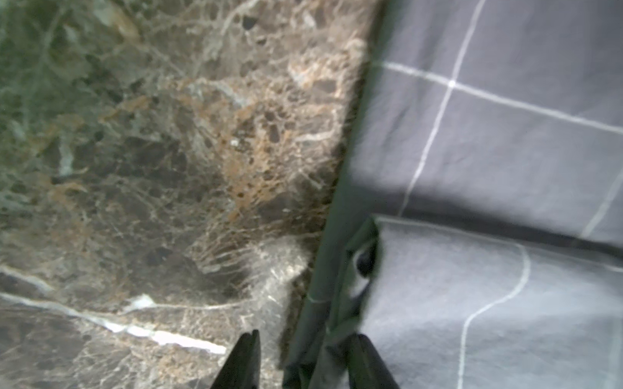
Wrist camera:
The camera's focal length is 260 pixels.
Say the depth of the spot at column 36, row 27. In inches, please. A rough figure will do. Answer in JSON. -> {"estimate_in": 3}
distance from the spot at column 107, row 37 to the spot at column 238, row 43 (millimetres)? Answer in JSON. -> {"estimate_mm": 36}
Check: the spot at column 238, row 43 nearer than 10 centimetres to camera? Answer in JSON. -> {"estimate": true}
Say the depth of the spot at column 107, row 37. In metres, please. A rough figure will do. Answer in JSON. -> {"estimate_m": 0.07}
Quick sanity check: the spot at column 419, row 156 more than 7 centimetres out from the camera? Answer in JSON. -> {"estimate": true}
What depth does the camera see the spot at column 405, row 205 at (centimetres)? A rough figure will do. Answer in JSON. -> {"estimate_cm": 10}
